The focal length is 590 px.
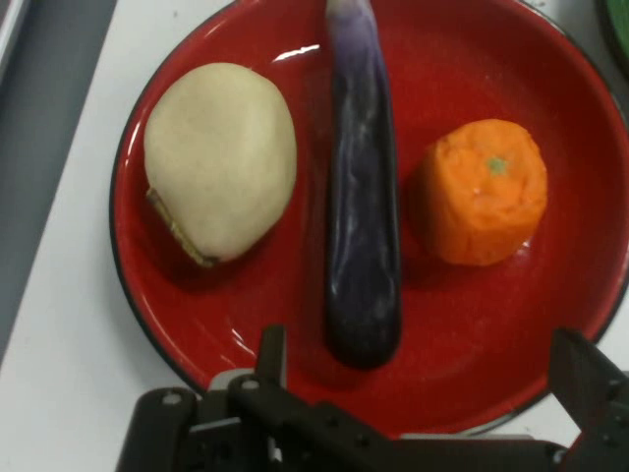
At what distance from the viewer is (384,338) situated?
9.81 inches

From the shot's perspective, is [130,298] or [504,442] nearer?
[504,442]

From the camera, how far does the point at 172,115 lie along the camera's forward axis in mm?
261

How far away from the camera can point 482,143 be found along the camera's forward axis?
0.253 m

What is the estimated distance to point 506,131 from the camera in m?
0.255

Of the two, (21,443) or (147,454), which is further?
(21,443)

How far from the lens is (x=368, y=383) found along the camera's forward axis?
0.277 metres

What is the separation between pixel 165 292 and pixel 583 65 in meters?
0.225

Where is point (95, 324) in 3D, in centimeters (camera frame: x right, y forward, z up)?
(-11.0, 30.1, -4.5)

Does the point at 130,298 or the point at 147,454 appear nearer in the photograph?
the point at 147,454

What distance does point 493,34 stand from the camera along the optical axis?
0.307m

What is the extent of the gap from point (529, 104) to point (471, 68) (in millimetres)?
37

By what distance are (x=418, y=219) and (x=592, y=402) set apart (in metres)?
0.148

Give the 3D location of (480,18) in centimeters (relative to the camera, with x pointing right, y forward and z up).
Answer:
(8.5, 30.7, 11.2)

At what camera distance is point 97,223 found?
0.318m

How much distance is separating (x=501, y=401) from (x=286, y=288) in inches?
4.42

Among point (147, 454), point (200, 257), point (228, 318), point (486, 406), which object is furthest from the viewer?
point (228, 318)

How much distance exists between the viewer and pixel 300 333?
0.289 meters

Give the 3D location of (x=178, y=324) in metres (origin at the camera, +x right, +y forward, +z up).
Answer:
(-0.064, 0.279, -0.042)

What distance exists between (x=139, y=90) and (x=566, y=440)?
0.931ft

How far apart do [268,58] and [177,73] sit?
0.179 feet

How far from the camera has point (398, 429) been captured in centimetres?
25.4

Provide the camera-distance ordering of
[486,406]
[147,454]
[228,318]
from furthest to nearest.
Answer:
[228,318], [486,406], [147,454]
